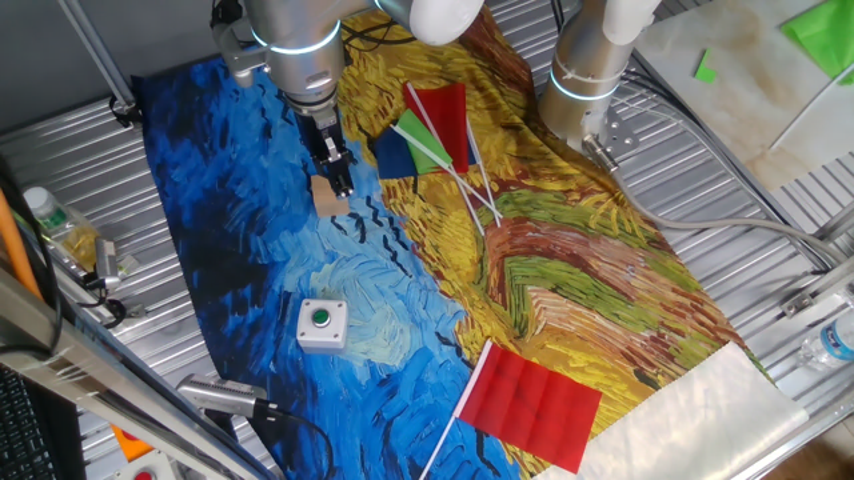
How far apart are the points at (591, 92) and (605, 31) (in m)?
0.139
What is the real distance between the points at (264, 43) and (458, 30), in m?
0.215
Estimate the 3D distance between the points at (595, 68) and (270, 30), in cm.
58.0
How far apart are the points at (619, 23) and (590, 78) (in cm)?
12.9
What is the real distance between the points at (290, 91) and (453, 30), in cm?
21.8
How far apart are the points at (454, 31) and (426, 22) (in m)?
0.043
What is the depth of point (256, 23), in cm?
66.1
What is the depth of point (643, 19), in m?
0.948
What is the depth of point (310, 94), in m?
0.746
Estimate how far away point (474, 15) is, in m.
0.661
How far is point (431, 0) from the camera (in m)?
0.609
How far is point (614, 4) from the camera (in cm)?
88.7
